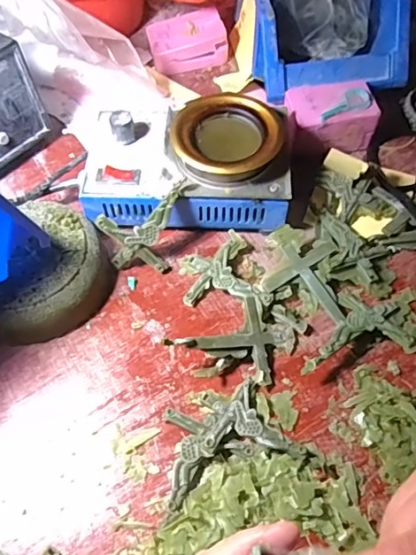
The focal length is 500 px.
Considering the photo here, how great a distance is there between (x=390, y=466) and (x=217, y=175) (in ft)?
0.71

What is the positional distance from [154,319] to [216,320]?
0.04m

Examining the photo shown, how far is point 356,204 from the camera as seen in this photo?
0.39m

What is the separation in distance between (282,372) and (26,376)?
0.558 ft

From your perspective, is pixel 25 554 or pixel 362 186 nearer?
pixel 25 554

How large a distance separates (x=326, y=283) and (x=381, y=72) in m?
0.21

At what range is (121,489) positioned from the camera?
0.939 feet

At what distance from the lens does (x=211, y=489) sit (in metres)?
0.28

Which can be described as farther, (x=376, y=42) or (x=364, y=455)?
(x=376, y=42)

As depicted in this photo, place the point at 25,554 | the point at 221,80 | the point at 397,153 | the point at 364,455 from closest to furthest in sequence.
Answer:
the point at 25,554, the point at 364,455, the point at 397,153, the point at 221,80

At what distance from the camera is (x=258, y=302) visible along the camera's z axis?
0.34 metres

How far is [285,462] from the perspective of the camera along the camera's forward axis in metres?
0.29

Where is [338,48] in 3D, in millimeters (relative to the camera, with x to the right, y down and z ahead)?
(117, -206, 466)

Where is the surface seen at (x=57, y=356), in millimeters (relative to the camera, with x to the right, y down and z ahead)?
(-102, 53, 334)

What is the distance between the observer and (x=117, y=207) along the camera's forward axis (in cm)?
36.7

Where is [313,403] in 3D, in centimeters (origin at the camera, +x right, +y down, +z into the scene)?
(6.7, 8.0, 31.6)

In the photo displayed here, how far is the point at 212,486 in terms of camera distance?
285 mm

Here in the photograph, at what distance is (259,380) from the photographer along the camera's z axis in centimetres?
31.7

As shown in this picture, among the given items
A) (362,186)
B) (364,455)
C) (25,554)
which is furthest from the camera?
(362,186)

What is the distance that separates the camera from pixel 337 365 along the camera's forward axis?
0.33m

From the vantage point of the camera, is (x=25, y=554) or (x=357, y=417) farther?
(x=357, y=417)

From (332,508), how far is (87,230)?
0.784ft

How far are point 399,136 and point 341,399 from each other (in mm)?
253
